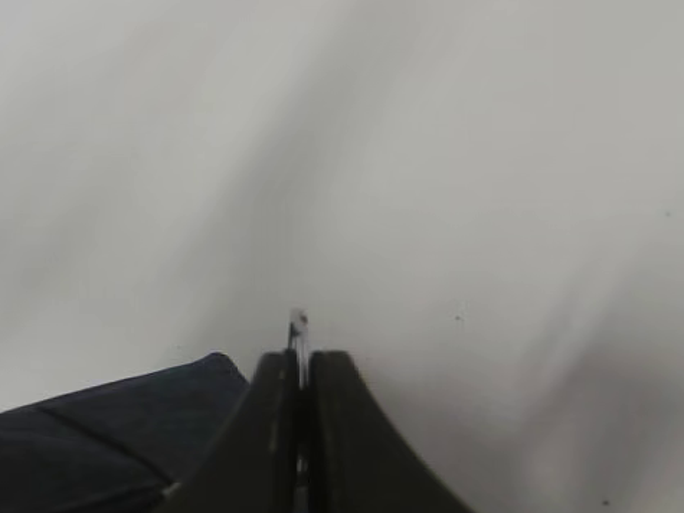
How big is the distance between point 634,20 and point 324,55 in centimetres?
14.9

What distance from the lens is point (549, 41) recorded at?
293 millimetres

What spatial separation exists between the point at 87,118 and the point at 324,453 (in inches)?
16.52

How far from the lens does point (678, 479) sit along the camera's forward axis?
196 millimetres

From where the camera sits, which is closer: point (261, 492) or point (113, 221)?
point (261, 492)

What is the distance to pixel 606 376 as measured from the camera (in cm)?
21.9

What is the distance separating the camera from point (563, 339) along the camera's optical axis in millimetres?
232

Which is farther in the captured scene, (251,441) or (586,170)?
(586,170)

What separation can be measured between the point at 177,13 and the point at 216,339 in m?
0.248

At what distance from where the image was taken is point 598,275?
236mm

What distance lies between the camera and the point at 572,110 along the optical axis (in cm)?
27.2

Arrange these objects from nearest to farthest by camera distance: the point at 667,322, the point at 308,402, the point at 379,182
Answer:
the point at 308,402 < the point at 667,322 < the point at 379,182

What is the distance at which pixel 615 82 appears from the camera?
0.877 ft

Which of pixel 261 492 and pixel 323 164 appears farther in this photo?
pixel 323 164

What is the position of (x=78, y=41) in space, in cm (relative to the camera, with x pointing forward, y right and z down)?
(51.2, -19.3, -15.8)

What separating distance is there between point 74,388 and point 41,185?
0.537 ft

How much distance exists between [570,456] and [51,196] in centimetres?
34.9

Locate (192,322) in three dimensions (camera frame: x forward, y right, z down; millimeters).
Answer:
(325, -69, 30)

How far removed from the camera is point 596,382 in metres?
0.220

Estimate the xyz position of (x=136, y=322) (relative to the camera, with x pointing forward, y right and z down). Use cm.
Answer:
(34.4, -10.1, 3.2)

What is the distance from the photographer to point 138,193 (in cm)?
39.1

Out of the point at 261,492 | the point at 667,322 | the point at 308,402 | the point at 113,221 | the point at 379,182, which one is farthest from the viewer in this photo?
the point at 113,221
